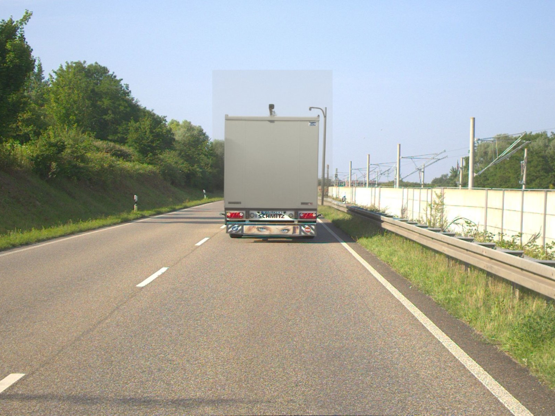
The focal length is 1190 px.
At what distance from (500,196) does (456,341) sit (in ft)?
182

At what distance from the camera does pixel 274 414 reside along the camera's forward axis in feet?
25.5

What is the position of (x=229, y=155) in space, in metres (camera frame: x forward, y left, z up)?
(29.63, 1.20, 1.29)

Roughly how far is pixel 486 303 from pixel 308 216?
1604 cm

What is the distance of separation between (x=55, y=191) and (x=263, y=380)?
4314cm

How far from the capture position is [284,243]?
1140 inches

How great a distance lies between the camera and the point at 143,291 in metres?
16.2

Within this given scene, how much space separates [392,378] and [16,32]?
4351cm

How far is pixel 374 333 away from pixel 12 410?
4953 millimetres

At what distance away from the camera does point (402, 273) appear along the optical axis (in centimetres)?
1998

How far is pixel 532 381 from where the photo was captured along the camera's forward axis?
9.27 meters

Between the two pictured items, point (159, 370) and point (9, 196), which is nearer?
point (159, 370)

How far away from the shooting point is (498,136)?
244 feet

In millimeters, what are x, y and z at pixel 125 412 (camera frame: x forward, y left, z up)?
(7946, 1017, -1356)

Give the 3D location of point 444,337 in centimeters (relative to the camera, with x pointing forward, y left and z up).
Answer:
(1166, -164, -127)

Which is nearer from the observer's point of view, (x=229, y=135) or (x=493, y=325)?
(x=493, y=325)

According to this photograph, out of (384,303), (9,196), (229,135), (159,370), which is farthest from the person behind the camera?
(9,196)

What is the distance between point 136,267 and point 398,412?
13.1 m

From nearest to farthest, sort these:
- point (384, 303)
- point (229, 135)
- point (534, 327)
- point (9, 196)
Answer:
point (534, 327) < point (384, 303) < point (229, 135) < point (9, 196)

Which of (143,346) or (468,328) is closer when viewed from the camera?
(143,346)

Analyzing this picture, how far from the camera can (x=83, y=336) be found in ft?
38.2

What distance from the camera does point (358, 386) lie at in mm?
8856

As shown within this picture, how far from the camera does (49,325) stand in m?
12.4
